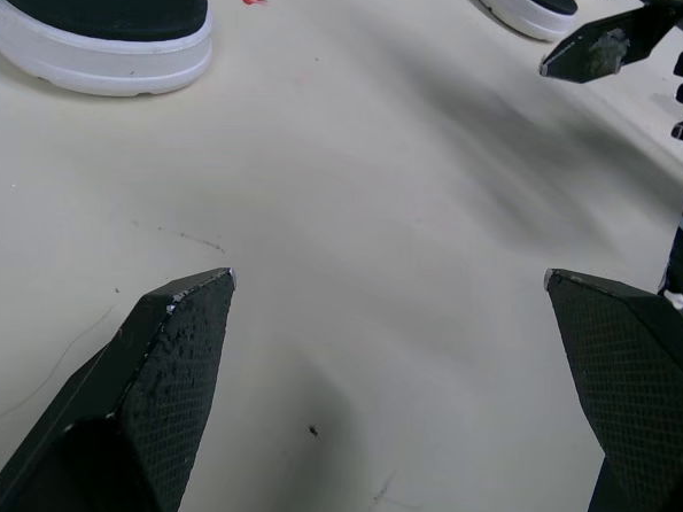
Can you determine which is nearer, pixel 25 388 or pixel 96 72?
pixel 25 388

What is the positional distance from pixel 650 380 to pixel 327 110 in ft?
0.562

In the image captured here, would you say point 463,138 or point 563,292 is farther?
point 463,138

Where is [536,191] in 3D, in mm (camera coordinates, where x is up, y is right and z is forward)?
(34, 103, 234)

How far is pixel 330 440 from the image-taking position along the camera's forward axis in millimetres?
123

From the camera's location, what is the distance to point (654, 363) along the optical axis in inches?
2.51

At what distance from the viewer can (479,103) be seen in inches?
10.29

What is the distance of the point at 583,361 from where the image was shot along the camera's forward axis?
0.085 m

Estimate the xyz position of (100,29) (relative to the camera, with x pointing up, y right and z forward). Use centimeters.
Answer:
(7.5, -8.0, 14.8)

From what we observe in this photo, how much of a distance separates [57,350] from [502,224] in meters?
0.177

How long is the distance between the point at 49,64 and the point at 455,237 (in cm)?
15.9

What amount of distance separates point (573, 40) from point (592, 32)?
0.010 meters

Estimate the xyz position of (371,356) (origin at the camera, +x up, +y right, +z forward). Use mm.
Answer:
(-32, 10, 143)

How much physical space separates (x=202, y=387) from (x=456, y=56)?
278mm

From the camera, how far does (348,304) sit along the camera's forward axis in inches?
5.88

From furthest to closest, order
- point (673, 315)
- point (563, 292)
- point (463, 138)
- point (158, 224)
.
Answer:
1. point (463, 138)
2. point (158, 224)
3. point (563, 292)
4. point (673, 315)

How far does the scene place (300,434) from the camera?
0.120 metres

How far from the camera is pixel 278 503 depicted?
0.353 ft

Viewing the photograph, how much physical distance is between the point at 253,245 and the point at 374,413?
2.55 inches

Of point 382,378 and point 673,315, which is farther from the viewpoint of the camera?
point 382,378

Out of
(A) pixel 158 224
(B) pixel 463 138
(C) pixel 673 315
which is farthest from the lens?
(B) pixel 463 138

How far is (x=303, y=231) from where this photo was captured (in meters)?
0.159

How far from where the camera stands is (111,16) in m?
0.153
